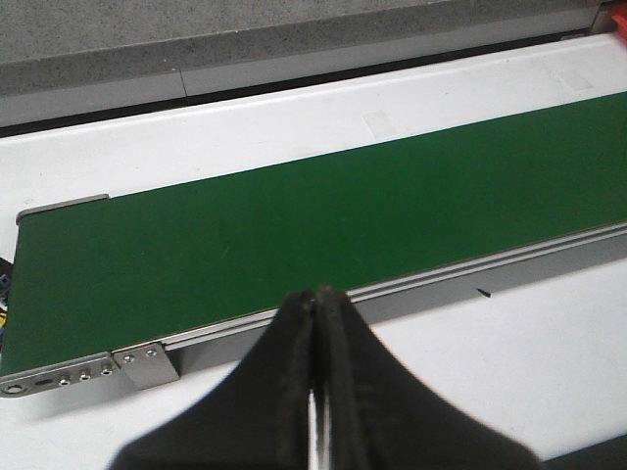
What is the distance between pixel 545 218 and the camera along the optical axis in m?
0.41

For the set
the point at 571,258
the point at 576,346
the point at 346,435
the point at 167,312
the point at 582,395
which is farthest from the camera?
the point at 571,258

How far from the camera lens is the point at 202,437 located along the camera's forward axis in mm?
62

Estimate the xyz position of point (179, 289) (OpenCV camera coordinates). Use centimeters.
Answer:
(-10.5, 5.9, 37.5)

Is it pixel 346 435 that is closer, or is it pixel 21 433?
pixel 346 435

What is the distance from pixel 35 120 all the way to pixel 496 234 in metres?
0.54

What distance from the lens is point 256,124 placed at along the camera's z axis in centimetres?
59.7

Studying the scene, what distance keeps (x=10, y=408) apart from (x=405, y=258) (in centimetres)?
33.9

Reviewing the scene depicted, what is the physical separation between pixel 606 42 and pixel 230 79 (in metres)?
0.54

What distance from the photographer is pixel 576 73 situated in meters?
0.65

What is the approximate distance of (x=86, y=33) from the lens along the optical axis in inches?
21.78

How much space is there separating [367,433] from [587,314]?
1.453ft

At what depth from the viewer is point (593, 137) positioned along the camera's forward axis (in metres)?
0.47

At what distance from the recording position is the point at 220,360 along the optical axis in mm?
410

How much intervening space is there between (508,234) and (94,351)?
33.3 cm

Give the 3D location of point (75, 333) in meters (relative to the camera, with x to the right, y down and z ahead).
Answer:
(-0.173, 0.087, 0.352)

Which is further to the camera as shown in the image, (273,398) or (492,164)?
(492,164)

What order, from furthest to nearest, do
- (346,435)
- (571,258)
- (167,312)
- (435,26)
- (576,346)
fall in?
(435,26)
(571,258)
(576,346)
(167,312)
(346,435)

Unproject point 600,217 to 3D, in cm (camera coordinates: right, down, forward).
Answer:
(24.2, 0.4, 41.1)

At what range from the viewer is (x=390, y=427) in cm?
6.5

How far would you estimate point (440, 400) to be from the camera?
72 mm

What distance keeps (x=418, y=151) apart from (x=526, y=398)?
0.23m

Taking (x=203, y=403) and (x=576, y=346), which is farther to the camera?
(x=576, y=346)
